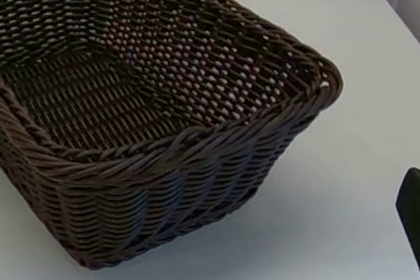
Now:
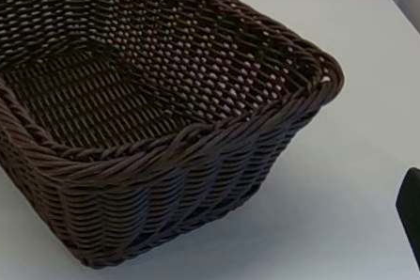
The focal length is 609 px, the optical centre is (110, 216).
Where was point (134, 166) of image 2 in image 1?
[133, 168]
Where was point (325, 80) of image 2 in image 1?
[324, 85]
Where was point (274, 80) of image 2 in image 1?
[273, 84]
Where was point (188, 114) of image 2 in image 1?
[187, 116]
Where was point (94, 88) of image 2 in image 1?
[93, 89]
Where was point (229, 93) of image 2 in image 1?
[228, 96]
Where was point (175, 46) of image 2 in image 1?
[175, 48]
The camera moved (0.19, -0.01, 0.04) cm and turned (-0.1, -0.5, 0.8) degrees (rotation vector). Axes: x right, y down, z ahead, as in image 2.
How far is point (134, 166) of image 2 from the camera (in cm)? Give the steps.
Same point in image 1: (133, 168)
Lens distortion: small
Corrected for the turn = (133, 168) rotated by (0.1, 0.5, -0.8) degrees = (138, 167)
Parallax in x = 138 − 134 = 4 px, too small to triangulate
Estimated depth ≈ 29.6 cm
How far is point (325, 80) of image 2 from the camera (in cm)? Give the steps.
Same point in image 1: (324, 85)
Lens distortion: small
Corrected for the turn = (324, 85) rotated by (0.1, 0.5, -0.8) degrees = (328, 80)
Parallax in x = 328 − 325 = 3 px, too small to triangulate
Estimated depth ≈ 34.0 cm
